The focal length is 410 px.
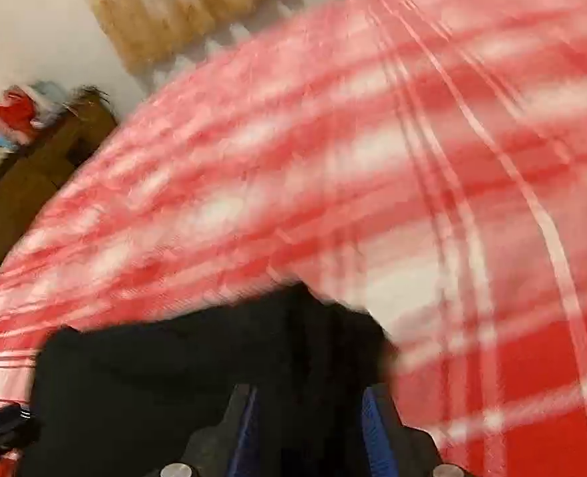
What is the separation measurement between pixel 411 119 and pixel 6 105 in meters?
2.714

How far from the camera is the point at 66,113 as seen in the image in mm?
2185

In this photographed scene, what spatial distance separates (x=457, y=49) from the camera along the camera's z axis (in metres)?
0.450

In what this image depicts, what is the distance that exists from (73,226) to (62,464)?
0.525 metres

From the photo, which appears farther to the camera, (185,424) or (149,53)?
(149,53)

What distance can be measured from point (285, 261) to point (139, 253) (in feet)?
0.696

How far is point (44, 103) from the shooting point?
2.330 metres

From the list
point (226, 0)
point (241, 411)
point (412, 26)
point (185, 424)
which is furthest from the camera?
point (226, 0)

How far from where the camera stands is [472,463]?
0.403 ft

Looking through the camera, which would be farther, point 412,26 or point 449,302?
point 412,26

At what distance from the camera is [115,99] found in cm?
253.0

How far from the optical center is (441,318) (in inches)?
7.16

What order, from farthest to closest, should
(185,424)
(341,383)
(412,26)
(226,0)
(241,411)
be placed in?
(226,0), (412,26), (185,424), (341,383), (241,411)

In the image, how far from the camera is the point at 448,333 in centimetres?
17.3

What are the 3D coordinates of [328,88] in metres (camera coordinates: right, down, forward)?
(0.046, -0.201, 0.524)

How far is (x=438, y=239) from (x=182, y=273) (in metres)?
0.218

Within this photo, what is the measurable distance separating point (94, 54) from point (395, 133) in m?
2.681

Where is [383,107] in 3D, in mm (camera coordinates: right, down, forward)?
(91, -136, 403)

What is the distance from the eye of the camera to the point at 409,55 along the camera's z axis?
19.62 inches

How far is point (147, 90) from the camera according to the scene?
2.483 metres

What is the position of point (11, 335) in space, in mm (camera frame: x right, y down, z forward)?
(-391, 120, 458)

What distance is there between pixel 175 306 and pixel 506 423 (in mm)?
254
